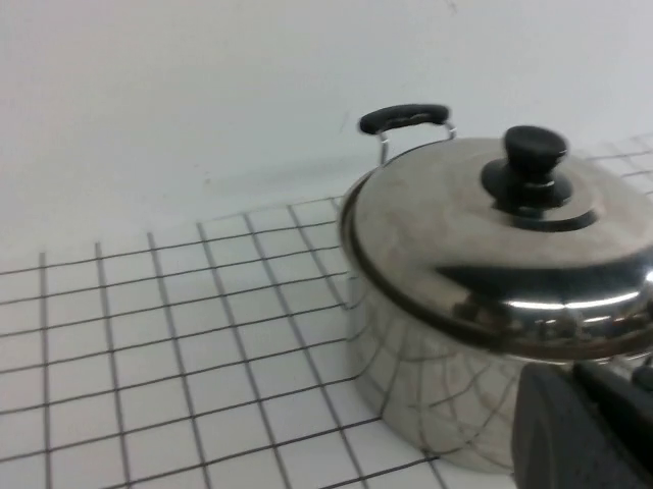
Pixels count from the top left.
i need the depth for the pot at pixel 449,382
Close to 0.363 m.
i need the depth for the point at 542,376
Close to 0.103 m.
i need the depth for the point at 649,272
Close to 0.338 m.
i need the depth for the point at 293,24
Close to 0.531 m.
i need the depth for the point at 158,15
Close to 0.484 m.
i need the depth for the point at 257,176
Close to 0.616 m.
